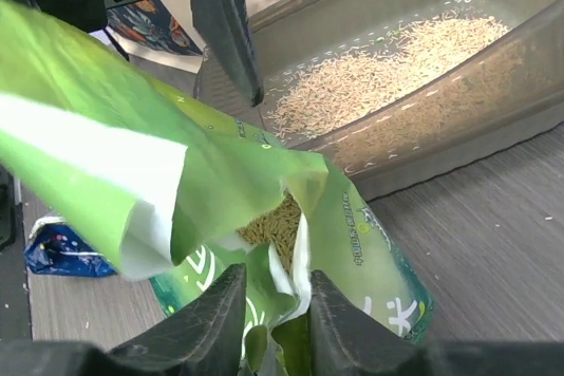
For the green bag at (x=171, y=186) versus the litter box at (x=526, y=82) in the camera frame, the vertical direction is down.
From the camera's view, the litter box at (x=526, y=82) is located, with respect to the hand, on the right.
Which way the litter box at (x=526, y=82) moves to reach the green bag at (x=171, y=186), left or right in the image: left.
